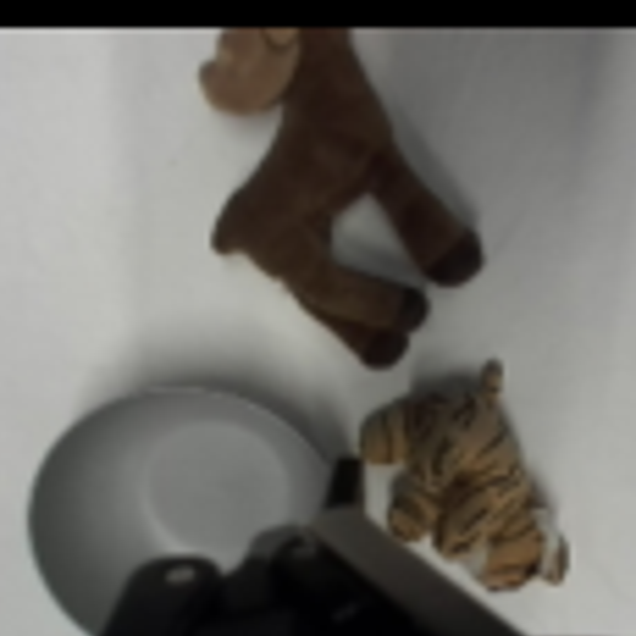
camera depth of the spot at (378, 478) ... 42.0 centimeters
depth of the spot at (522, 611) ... 42.6 centimeters
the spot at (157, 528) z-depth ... 44.2 centimeters
